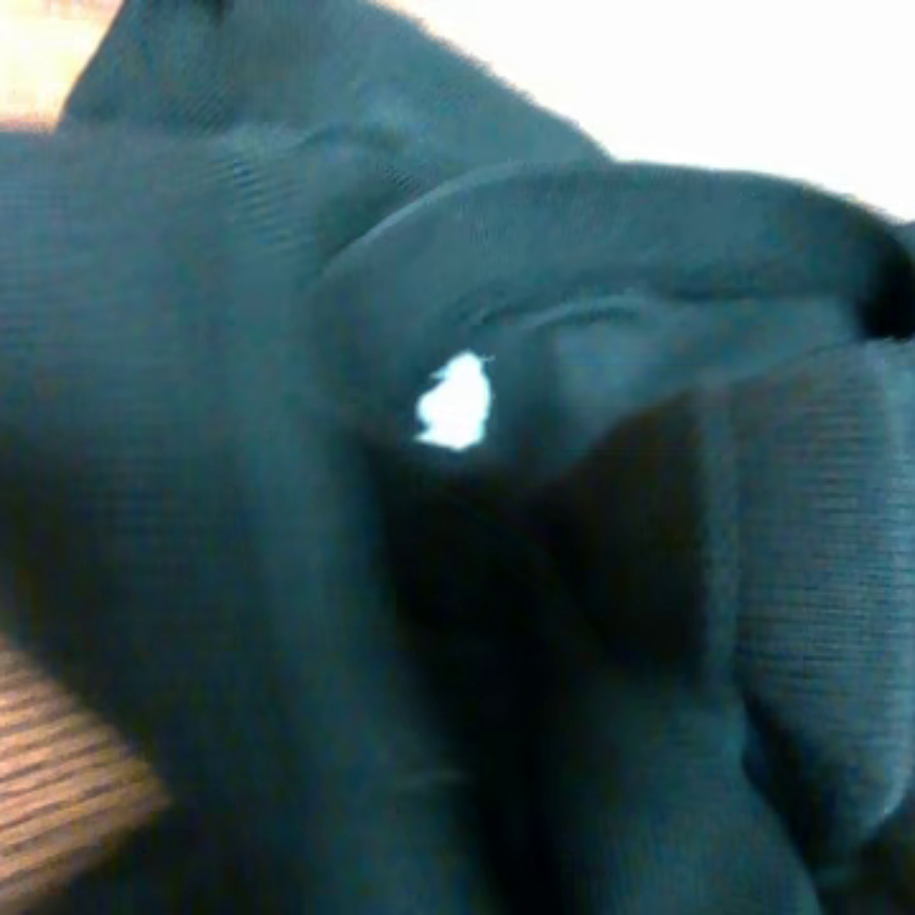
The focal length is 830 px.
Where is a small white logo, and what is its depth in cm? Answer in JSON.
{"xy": [453, 405], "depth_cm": 13.1}
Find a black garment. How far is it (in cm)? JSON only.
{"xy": [657, 596], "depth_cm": 8.3}
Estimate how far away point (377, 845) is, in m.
0.087
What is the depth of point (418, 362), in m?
0.125
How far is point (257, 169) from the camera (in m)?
0.104
